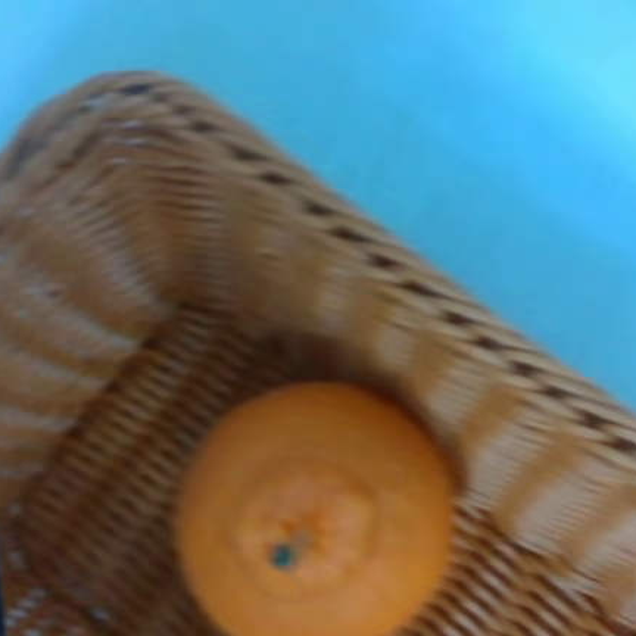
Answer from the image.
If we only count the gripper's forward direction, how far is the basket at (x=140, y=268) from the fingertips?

7.0 inches along the approach axis.

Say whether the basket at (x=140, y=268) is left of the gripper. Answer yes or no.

Yes.

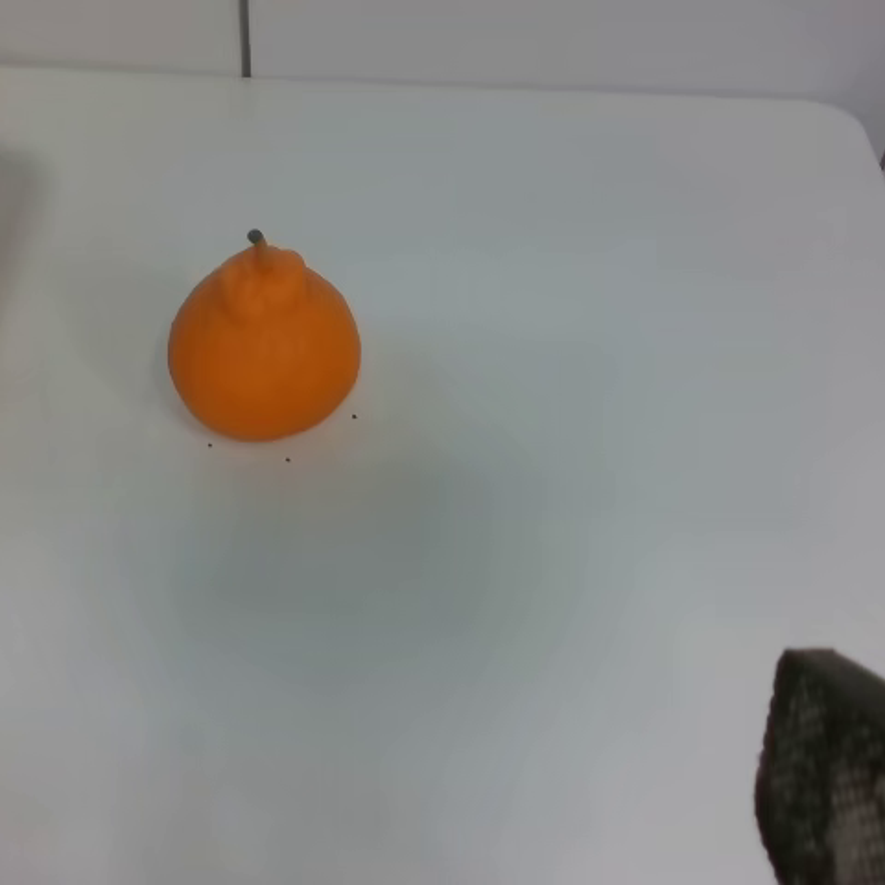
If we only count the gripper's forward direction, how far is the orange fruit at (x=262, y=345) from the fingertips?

13.0 inches along the approach axis.

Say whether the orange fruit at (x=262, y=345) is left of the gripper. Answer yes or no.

Yes.

